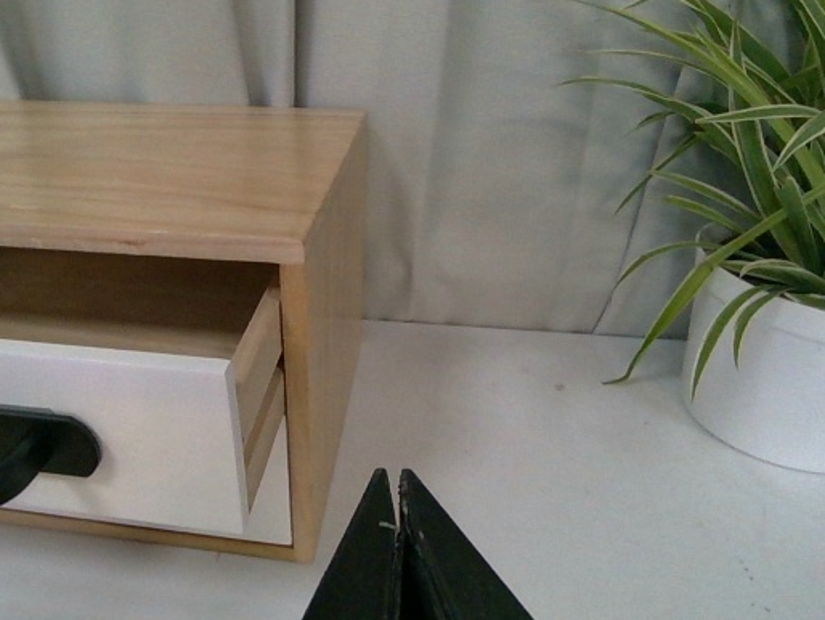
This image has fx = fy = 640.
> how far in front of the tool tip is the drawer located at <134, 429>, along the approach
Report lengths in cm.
Approximately 10.9cm
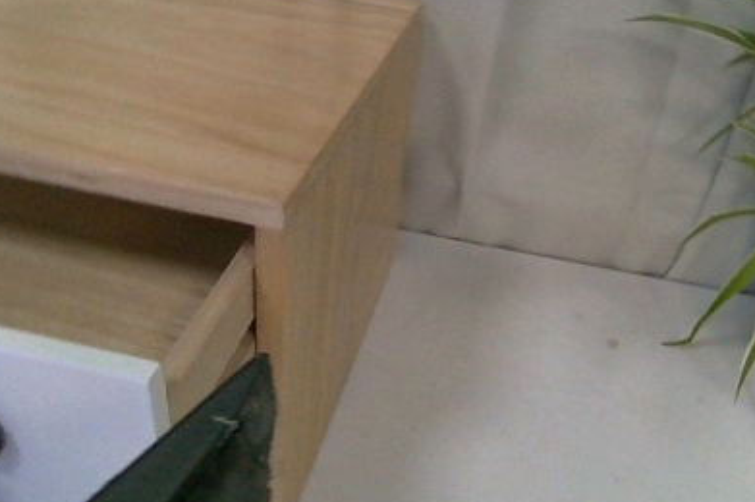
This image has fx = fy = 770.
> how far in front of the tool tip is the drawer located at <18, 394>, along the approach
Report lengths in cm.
Approximately 9.4cm
